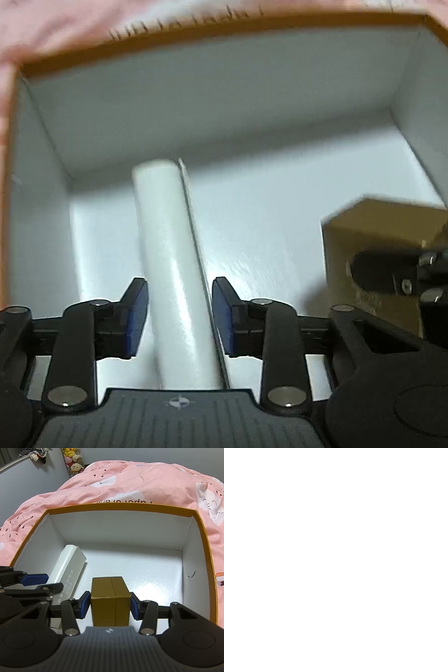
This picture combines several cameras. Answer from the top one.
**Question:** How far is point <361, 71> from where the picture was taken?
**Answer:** ~267 millimetres

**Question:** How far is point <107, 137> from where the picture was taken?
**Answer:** ~245 millimetres

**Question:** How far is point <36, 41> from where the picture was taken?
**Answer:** ~314 millimetres

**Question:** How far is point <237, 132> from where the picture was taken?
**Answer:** ~289 millimetres

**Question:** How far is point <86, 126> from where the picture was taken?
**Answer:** ~231 millimetres

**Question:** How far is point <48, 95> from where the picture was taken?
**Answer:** ~198 millimetres

